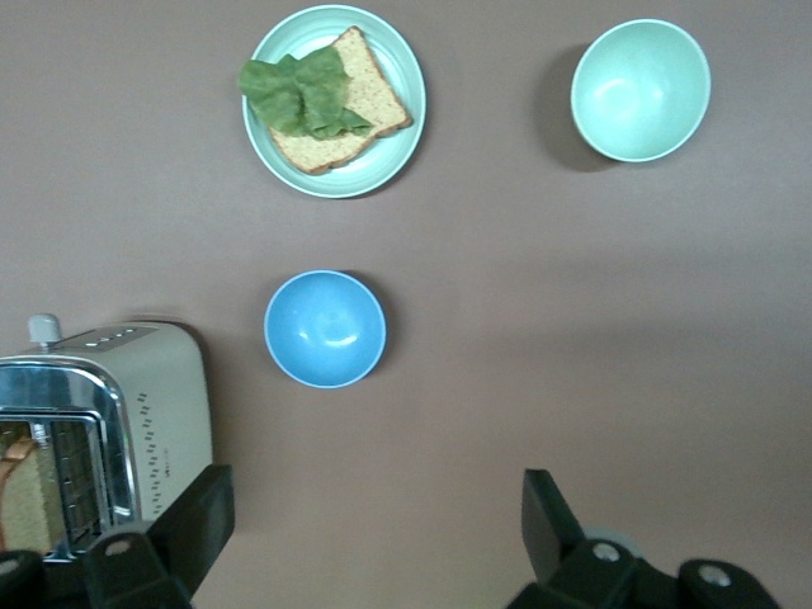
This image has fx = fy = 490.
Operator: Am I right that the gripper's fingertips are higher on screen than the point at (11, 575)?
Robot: yes
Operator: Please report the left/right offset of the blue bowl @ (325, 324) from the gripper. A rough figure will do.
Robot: 9 centimetres to the left
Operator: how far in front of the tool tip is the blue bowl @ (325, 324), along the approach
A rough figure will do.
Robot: 42 centimetres
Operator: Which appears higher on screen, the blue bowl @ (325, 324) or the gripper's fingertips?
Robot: the blue bowl @ (325, 324)
